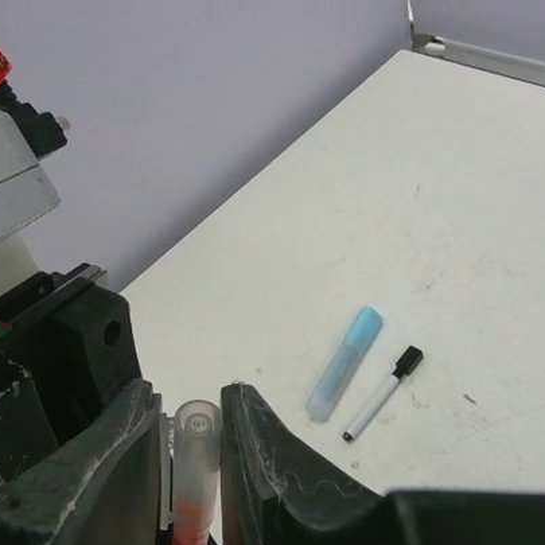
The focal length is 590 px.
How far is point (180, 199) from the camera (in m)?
0.738
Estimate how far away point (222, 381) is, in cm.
59.3
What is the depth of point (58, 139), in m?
0.139
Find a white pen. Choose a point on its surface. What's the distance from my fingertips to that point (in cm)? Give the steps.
Where the fingertips would meet: pixel (189, 393), depth ≈ 14.9 cm
White pen: pixel (409, 359), depth ≈ 51.7 cm
Forward = object depth - fingertip depth = 51.7 - 14.9 = 36.8 cm
Right of the fingertips ≈ 18.7 cm
Down from the fingertips ≈ 1.5 cm
Straight-line distance = √(forward² + right² + down²) = √(36.8² + 18.7² + 1.5²) = 41.3 cm
